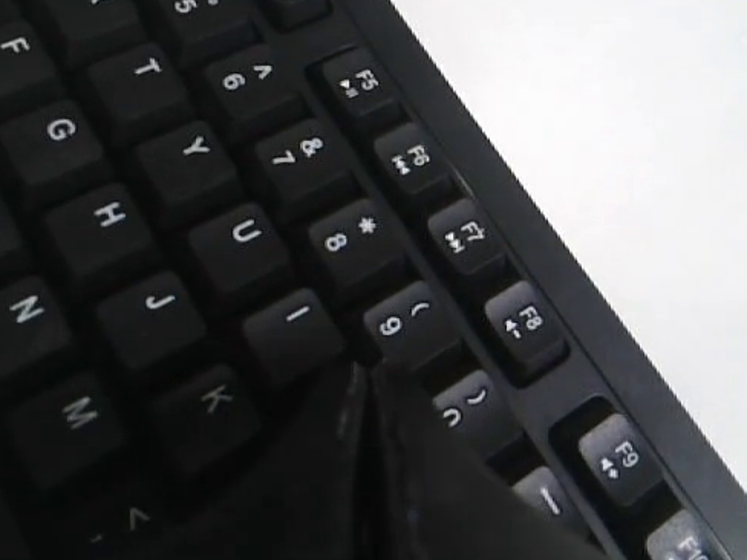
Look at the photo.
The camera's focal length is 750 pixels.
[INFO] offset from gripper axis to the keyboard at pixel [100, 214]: Left 4.6 centimeters and up 3.2 centimeters.
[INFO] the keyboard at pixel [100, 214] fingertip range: 6.2 centimeters.
